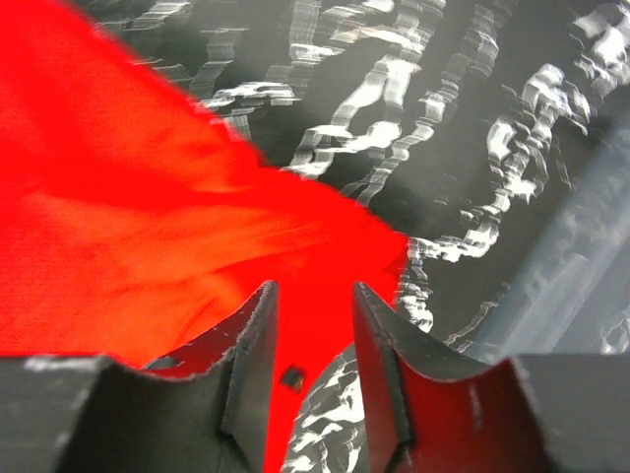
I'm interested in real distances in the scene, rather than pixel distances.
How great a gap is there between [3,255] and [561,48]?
16.00 inches

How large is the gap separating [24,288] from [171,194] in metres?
0.112

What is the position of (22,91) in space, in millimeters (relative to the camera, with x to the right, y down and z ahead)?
(-180, -91, 231)

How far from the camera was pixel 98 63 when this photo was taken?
0.236 metres

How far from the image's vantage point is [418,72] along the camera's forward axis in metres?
0.266

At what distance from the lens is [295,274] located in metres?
0.264

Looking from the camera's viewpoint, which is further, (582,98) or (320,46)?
(582,98)

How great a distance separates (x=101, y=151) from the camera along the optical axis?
0.241 metres

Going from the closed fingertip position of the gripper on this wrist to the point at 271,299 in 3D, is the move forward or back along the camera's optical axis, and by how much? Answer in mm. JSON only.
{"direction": "back", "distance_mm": 22}

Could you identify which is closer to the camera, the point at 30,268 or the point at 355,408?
the point at 30,268

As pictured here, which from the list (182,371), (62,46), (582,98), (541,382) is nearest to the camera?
(541,382)

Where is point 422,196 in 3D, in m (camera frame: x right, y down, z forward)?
(0.074, -0.032, 0.276)

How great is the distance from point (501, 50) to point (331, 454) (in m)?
0.321

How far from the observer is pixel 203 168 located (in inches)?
9.75

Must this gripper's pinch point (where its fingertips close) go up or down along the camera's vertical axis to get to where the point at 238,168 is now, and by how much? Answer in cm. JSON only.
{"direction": "up", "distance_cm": 6.6}

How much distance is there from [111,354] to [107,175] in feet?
0.385

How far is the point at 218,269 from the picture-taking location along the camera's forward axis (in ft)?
0.842

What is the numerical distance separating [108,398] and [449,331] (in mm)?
285

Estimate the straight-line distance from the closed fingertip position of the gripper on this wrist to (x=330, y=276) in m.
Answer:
0.118

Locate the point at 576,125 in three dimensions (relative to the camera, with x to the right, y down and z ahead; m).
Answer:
(0.193, -0.086, 0.286)

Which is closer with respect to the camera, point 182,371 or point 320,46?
point 182,371

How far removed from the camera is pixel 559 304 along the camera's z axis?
301 millimetres

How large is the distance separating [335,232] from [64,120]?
0.604 feet

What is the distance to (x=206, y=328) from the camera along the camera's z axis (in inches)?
10.35

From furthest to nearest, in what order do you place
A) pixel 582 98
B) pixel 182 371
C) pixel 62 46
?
pixel 582 98 > pixel 62 46 > pixel 182 371

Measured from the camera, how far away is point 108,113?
0.784 ft

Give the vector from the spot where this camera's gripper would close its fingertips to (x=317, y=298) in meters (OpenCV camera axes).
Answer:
(0.001, 0.020, 0.119)
